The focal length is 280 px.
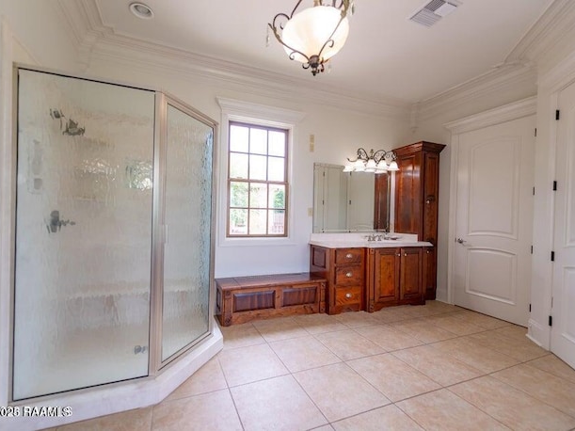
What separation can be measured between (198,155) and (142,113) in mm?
554

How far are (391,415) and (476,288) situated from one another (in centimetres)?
257

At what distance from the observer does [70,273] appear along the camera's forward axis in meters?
1.68

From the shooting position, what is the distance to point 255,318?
3.02 metres

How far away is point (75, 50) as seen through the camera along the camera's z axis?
102 inches

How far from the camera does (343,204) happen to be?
3934mm

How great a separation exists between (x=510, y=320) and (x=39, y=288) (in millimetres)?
4274

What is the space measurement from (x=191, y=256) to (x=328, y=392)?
1392 millimetres

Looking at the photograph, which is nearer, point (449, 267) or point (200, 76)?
point (200, 76)

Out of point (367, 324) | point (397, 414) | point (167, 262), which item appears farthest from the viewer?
point (367, 324)

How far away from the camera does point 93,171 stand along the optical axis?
1729 millimetres

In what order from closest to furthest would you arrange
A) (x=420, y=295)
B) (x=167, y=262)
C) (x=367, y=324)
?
(x=167, y=262), (x=367, y=324), (x=420, y=295)

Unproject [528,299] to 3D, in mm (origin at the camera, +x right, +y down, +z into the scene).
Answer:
(2547, 890, 3025)

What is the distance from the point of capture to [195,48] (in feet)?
9.52

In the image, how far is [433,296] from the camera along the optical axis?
4006 millimetres

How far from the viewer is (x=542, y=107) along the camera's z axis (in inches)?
105

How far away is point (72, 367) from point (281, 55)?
3.18 meters

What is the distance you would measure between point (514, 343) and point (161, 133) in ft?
11.5

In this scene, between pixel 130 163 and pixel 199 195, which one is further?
pixel 199 195

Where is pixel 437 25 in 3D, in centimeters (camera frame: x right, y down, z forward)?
(131, -167, 250)

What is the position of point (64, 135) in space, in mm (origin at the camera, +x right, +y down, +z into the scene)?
(-1332, -475, 1663)

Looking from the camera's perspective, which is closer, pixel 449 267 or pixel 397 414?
pixel 397 414

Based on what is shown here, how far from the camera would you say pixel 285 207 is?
3646mm
